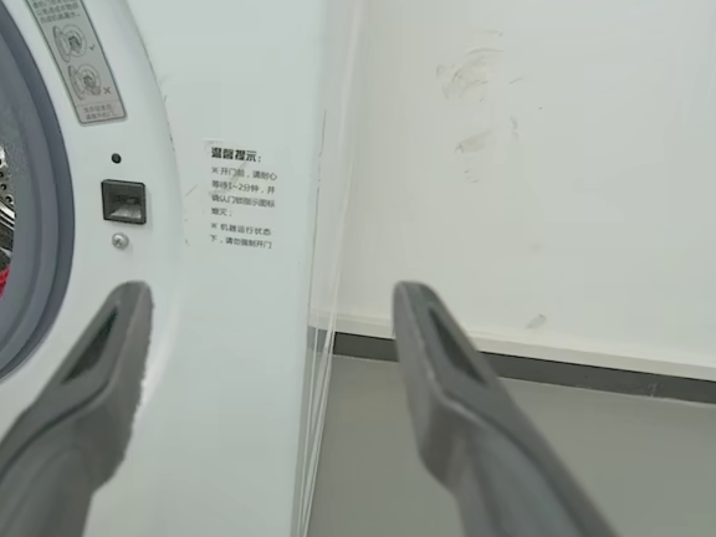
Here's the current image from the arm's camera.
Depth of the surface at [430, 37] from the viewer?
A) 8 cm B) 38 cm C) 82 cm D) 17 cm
C
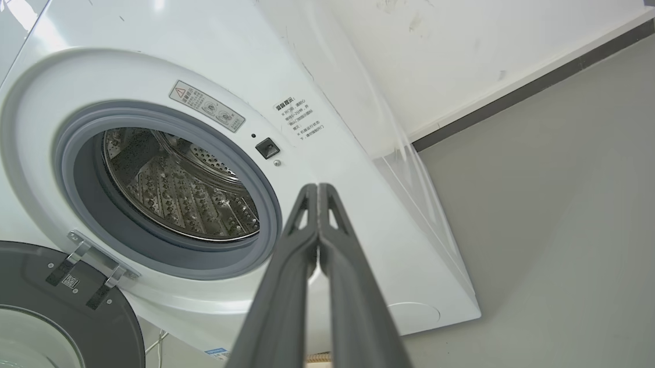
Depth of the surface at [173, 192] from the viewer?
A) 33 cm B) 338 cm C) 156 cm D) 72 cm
D
